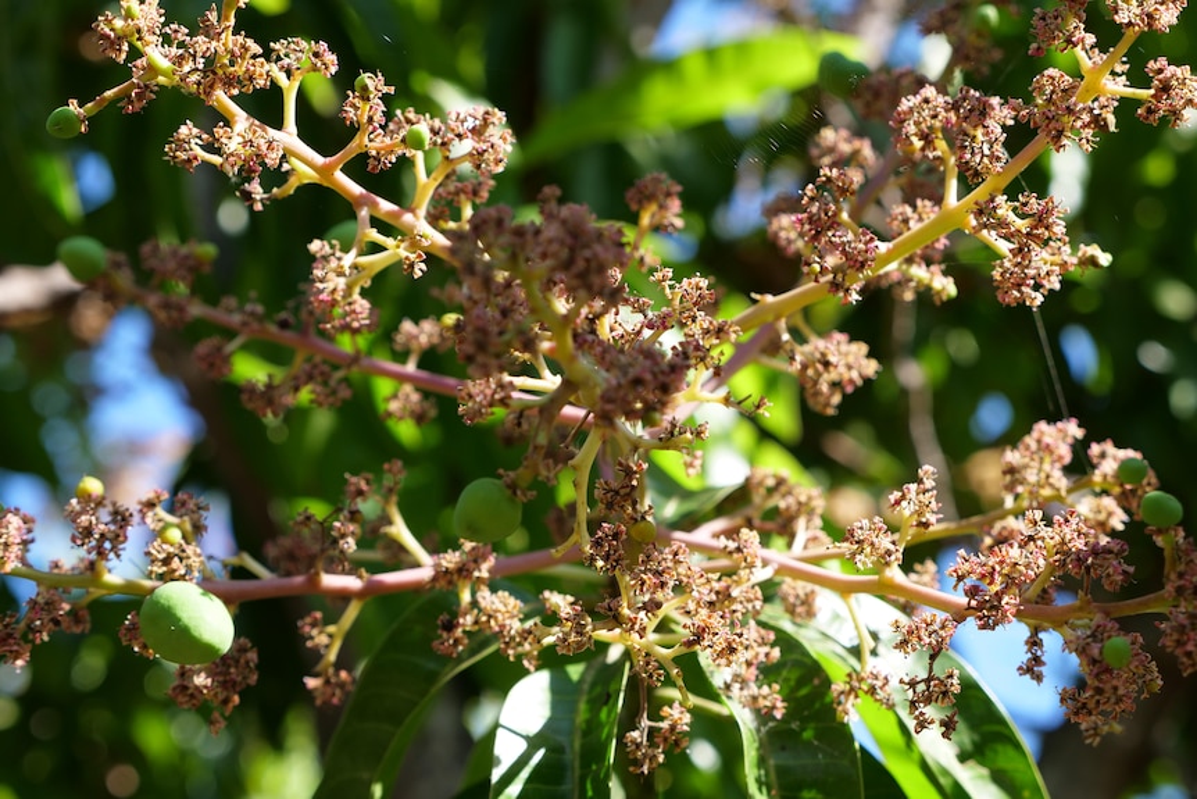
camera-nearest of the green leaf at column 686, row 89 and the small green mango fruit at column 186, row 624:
The small green mango fruit.
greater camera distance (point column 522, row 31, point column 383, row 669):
Point column 522, row 31.
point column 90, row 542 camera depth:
293 mm.
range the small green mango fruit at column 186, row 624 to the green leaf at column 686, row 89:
272 mm.
